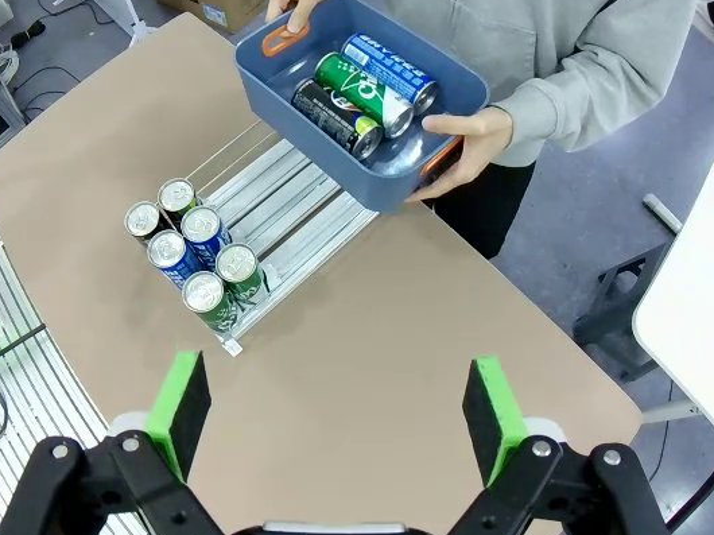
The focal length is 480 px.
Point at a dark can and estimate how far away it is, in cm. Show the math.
Pixel: (353, 131)
Endpoints: (296, 88), (376, 148)
Apparent span = sqrt((376 - 296)^2 + (148 - 88)^2) = 100 px
Actual span: about 12.0 cm
Depth = focal length * actual span / apparent span = 480 * 12.0 / 100 = 57.6 cm
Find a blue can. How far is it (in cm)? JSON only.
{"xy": [377, 61], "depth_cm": 58.1}
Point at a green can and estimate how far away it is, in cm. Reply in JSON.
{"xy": [338, 74], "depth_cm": 57.7}
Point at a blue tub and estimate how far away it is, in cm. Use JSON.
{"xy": [380, 179], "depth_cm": 49.7}
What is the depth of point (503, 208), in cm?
92.2
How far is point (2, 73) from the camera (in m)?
2.020
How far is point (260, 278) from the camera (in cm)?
62.3
